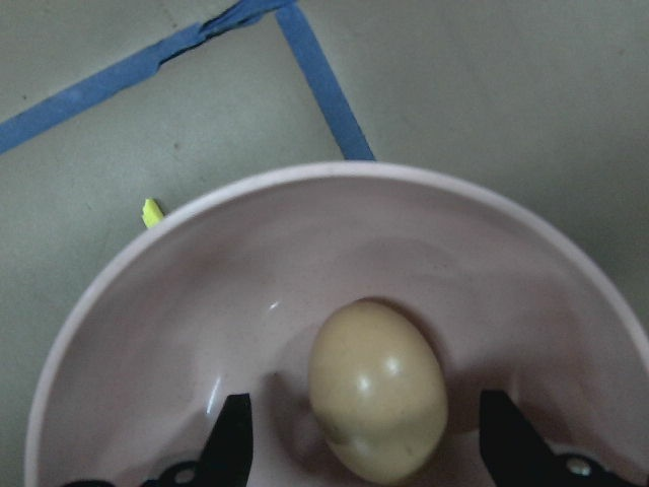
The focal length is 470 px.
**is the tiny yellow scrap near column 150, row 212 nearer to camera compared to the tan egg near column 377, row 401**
no

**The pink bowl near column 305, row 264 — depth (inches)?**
6.2 inches

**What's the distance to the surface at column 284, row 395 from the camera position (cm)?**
17.1 centimetres

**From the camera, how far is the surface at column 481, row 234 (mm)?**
124 millimetres

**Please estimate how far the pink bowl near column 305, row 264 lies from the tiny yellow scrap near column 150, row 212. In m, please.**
0.062 metres

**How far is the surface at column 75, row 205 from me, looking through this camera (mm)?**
174 millimetres

